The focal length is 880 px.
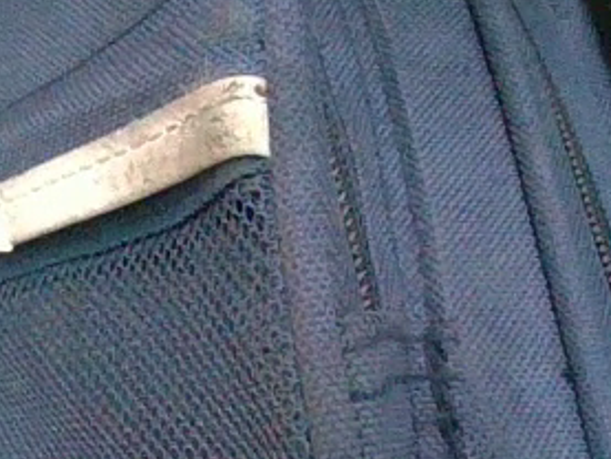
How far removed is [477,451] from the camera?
11.8 cm

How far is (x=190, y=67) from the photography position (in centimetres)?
11.7

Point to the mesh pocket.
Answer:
[36, 409]

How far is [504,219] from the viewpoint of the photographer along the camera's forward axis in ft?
0.442

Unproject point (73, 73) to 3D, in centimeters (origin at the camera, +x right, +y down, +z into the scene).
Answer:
(-3.5, -2.4, 13.6)

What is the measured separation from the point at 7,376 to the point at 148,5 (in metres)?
0.064

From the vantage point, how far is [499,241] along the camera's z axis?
0.133 metres

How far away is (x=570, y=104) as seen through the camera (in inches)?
6.26

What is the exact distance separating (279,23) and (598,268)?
0.215 ft

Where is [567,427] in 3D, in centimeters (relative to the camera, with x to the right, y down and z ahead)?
(3.8, 2.9, 12.4)

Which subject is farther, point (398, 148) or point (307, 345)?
point (398, 148)

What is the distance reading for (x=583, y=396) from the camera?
0.412ft

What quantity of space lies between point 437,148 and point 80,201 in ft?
0.178

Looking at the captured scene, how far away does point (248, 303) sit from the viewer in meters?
0.109

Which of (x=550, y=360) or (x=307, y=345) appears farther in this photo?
(x=550, y=360)

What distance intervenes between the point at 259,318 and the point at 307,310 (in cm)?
1.3

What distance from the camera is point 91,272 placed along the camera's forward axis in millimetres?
132
